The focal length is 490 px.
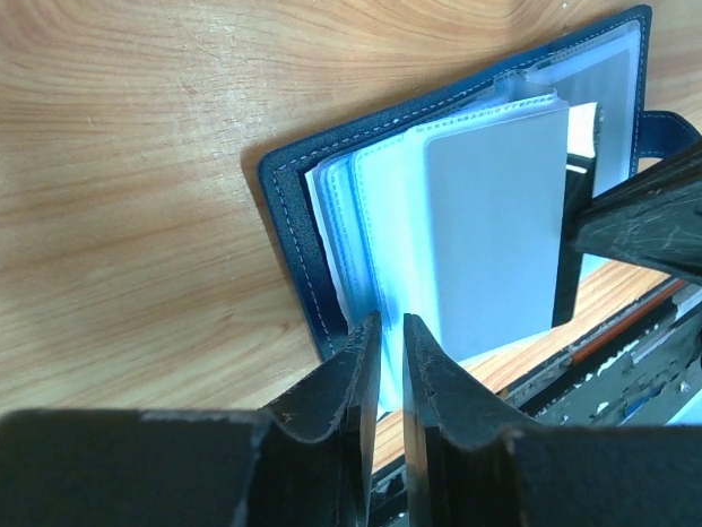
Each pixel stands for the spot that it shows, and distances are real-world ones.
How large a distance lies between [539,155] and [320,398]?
3.85 inches

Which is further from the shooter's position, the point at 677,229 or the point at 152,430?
the point at 677,229

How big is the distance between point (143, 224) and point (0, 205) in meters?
0.03

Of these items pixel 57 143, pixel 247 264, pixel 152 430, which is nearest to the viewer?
pixel 152 430

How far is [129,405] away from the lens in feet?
0.41

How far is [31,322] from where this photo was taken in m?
0.11

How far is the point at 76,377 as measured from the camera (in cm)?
11.6

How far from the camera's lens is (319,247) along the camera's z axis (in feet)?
0.44

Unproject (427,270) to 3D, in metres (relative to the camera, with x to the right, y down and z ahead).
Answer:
(0.023, 0.002, 0.147)

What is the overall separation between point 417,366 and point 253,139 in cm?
6.5

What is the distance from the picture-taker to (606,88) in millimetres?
168

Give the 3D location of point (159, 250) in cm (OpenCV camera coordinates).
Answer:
(-4.3, -0.3, 11.6)

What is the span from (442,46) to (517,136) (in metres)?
0.03

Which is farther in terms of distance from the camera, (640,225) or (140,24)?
(640,225)

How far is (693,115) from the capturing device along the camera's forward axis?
0.23 meters

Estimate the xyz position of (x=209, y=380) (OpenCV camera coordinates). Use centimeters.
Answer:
(-3.8, 3.1, 13.4)

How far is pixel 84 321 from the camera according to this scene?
0.11m

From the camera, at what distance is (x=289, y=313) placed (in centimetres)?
14.1

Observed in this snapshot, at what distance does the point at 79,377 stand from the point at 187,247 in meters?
0.04

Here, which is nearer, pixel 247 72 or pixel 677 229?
pixel 247 72

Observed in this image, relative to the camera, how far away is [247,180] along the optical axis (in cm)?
12.1

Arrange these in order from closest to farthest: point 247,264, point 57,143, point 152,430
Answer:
1. point 152,430
2. point 57,143
3. point 247,264

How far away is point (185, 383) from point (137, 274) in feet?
0.11
